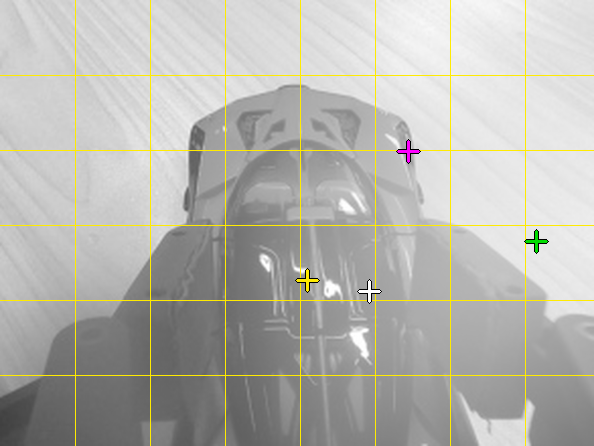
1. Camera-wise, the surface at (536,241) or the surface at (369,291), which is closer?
surface at (369,291)
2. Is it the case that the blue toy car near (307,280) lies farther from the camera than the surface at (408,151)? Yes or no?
no
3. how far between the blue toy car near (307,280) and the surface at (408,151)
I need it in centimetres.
5.3
